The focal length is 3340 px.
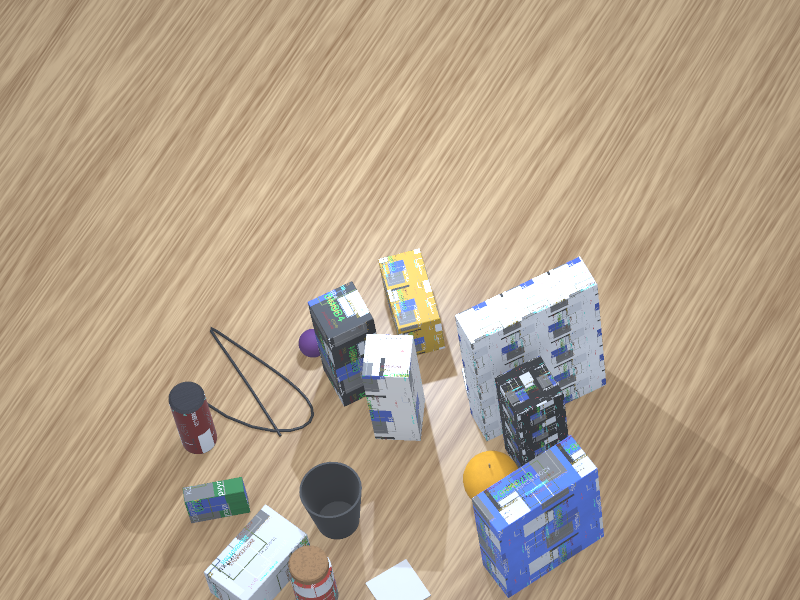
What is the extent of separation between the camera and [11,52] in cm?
529.8

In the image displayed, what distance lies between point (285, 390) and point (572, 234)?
1.627ft

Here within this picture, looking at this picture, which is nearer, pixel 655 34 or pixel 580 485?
pixel 580 485

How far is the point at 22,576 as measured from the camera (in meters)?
4.831

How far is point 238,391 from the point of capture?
4.950 meters

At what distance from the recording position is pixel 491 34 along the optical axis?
17.150 ft

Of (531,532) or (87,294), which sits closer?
(531,532)

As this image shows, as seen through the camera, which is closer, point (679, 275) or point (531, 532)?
point (531, 532)

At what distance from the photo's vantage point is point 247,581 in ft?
15.469

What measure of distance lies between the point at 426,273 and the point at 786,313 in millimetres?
535

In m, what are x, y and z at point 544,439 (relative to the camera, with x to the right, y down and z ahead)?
(0.205, 0.198, 4.733)

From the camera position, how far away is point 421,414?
4876 millimetres

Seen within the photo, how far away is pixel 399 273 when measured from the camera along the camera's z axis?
4.921 metres

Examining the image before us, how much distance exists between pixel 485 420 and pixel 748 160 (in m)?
0.614

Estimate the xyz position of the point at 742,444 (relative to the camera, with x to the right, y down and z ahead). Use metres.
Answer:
(0.495, 0.209, 4.827)

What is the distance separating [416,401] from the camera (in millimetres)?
4812

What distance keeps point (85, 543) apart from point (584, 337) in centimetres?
78.5
